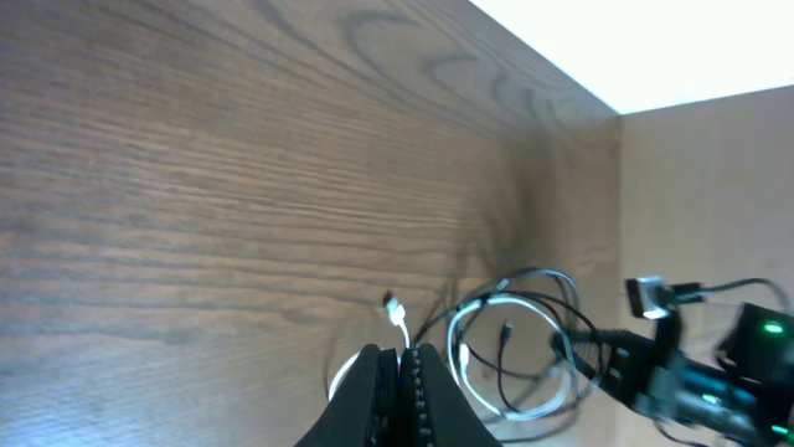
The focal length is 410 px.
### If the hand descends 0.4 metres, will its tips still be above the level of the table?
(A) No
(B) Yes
A

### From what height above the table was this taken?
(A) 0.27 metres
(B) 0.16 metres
A

